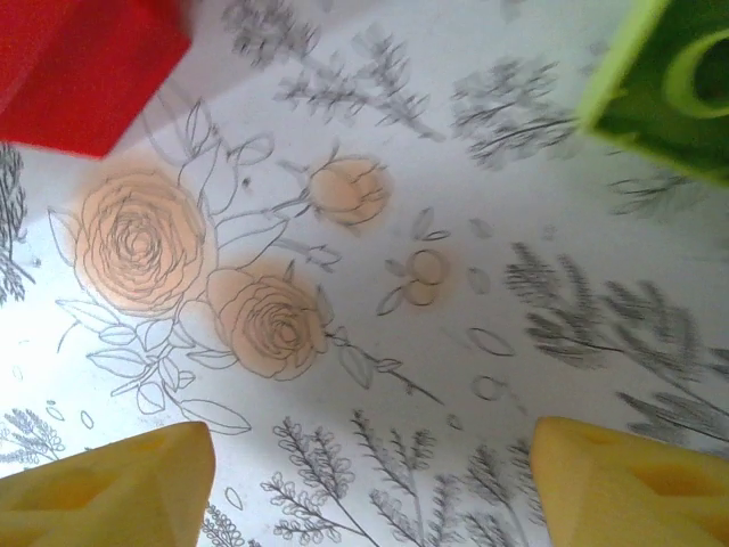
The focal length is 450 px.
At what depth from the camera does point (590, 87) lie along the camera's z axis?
0.095 m

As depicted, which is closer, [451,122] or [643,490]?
[643,490]

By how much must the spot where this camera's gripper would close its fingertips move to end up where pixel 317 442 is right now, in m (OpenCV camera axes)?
(-0.014, 0.008, 0.021)

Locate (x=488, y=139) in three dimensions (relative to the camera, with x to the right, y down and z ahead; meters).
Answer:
(0.027, -0.030, 0.099)

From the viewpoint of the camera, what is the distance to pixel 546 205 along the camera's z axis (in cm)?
9.9

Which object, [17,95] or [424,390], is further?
[424,390]

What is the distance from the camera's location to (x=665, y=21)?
0.071 meters

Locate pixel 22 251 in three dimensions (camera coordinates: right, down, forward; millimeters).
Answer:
(-96, -6, 121)

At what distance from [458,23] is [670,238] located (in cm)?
6.6

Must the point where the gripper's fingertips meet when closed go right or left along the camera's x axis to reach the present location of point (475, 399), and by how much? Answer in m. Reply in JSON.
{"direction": "right", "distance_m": 0.025}

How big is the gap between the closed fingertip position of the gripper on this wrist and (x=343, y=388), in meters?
0.021

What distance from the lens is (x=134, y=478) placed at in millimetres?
67

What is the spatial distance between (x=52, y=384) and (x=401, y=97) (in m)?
0.123

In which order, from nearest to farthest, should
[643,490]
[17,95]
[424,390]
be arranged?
[643,490] < [17,95] < [424,390]

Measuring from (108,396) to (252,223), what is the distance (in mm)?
65

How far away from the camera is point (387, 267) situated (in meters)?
0.106

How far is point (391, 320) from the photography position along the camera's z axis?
0.108 meters

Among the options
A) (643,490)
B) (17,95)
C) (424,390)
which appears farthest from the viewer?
(424,390)

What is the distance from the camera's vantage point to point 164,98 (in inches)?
4.32

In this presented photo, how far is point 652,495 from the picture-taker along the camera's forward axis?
6.0 cm

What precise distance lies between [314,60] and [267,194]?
0.033 m

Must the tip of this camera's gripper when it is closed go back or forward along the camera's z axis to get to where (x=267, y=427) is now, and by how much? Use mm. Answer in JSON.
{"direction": "forward", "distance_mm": 23}

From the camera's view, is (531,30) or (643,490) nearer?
(643,490)

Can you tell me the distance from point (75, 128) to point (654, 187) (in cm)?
12.8

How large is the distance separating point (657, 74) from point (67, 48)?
0.348 ft

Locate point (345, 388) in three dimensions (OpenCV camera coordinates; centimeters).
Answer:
(-0.6, 2.9, 11.2)

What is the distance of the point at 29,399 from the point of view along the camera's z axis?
0.417 feet
